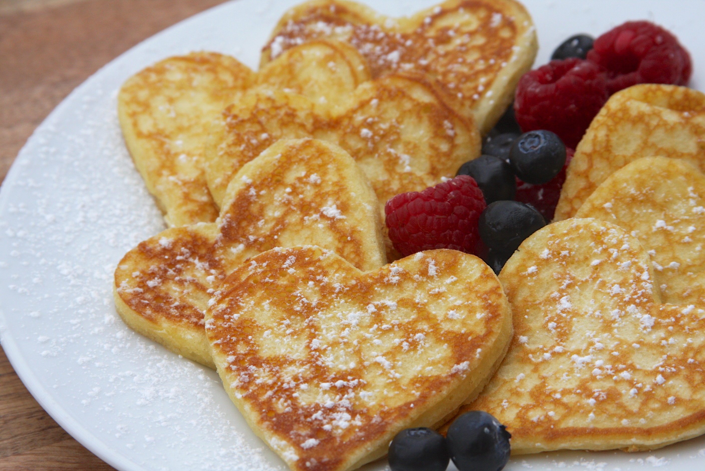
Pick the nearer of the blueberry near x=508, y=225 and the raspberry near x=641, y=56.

the blueberry

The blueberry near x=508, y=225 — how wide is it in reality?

1.4 cm

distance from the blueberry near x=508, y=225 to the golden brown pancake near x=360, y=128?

5.0 cm

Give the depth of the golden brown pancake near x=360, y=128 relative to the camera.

25.9 cm

